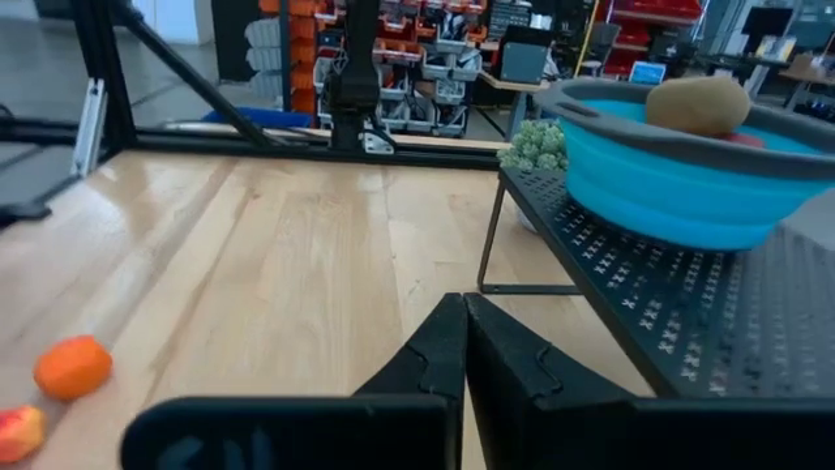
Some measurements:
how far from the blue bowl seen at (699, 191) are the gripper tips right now 20.0 centimeters away.
